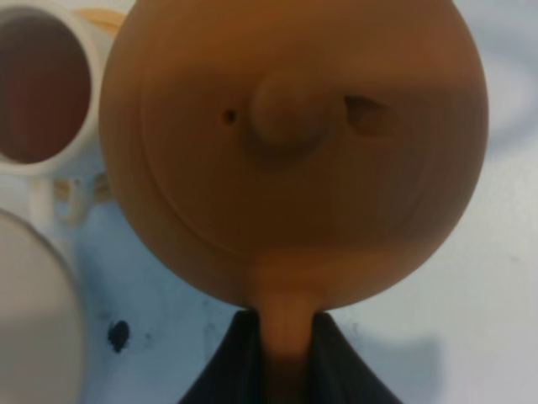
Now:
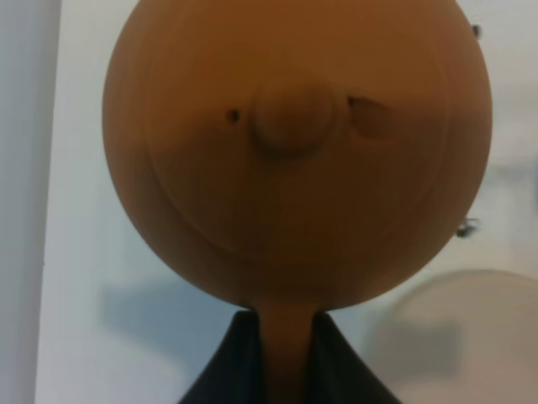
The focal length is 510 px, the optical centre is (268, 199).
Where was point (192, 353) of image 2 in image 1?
out of view
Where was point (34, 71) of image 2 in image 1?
out of view
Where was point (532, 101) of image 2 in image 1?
out of view
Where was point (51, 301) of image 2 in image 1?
out of view
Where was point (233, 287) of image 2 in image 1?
on the gripper
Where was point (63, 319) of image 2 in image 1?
out of view
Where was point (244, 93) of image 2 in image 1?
moved
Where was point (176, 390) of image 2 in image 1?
out of view
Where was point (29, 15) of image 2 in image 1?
out of view
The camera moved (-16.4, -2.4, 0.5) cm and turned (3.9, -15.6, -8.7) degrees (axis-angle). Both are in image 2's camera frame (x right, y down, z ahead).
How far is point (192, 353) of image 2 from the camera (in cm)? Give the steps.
In image 1: out of view, so can't triangulate
Estimated depth ≈ 30.1 cm
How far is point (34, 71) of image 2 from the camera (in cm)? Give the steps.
In image 1: out of view, so can't triangulate
Estimated depth ≈ 34.6 cm
